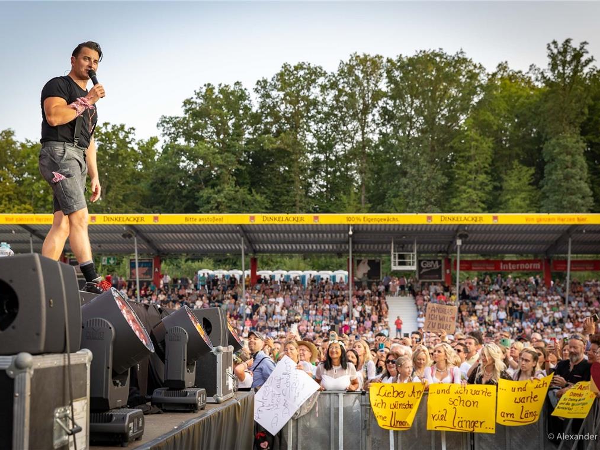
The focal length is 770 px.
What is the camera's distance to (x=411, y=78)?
187 feet

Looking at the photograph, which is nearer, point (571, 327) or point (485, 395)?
point (485, 395)

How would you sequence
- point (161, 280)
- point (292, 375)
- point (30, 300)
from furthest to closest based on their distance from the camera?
point (161, 280) → point (292, 375) → point (30, 300)

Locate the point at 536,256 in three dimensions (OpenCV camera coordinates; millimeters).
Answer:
(10684, 1406, 35070)

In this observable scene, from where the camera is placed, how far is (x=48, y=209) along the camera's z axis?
5370cm

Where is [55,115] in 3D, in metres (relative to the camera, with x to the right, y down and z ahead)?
(-1.46, -0.66, 4.62)

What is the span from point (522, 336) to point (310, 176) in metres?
39.8

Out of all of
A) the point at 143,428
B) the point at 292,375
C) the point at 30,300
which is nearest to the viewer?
the point at 30,300

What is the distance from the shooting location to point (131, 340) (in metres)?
3.76

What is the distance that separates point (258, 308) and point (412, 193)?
2855cm

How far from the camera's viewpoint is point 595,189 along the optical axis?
5620 cm

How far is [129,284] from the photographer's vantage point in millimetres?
34202

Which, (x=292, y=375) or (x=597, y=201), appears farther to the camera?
(x=597, y=201)

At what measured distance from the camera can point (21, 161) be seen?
59081mm

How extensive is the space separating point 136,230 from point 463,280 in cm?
1512

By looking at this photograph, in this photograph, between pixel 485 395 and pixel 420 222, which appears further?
pixel 420 222

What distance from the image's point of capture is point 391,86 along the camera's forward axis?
59.2m

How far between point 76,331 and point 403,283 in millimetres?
31479

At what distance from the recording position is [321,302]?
103ft

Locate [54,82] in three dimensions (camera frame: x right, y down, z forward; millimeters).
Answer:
(-1502, -876, 4733)

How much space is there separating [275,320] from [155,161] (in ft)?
114

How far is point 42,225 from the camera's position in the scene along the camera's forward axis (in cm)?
2995

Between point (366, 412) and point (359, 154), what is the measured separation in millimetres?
51260
